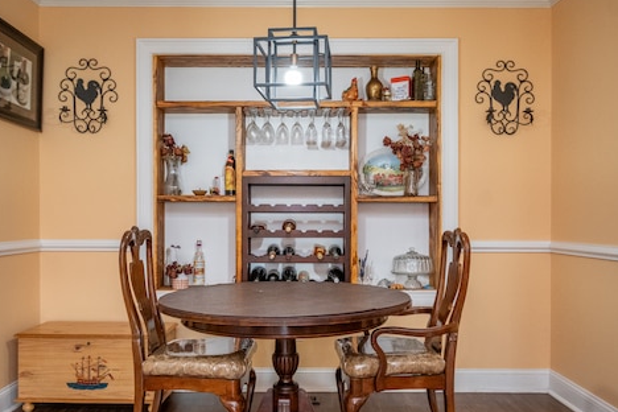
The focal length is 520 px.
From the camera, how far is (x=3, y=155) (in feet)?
9.42

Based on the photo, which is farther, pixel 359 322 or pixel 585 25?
pixel 585 25

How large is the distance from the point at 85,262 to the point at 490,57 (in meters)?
2.88

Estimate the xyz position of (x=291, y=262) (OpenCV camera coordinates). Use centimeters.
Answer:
(-11, 35, 327)

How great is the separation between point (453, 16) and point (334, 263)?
5.69 feet

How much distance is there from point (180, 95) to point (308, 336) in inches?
85.9

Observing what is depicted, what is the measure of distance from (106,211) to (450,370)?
2.27 m

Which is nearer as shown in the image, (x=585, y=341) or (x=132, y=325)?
(x=132, y=325)

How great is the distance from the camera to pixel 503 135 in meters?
3.33

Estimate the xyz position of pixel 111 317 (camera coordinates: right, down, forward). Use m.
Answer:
(-1.26, 0.71, 3.28)

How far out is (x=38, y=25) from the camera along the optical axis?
130 inches

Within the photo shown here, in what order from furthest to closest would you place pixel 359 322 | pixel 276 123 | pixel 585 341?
pixel 276 123
pixel 585 341
pixel 359 322

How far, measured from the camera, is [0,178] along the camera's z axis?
9.31 feet

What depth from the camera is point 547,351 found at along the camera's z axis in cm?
332

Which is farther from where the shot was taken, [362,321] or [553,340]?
[553,340]

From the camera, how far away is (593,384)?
281cm

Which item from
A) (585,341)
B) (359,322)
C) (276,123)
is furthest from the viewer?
(276,123)

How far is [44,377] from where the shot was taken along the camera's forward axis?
2.83 m

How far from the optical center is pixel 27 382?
9.30ft

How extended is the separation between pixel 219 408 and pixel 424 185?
6.32 ft

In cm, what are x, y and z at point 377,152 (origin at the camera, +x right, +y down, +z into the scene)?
(44, -35, 342)

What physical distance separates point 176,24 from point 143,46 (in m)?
0.25

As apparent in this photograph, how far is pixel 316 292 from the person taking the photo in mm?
2423
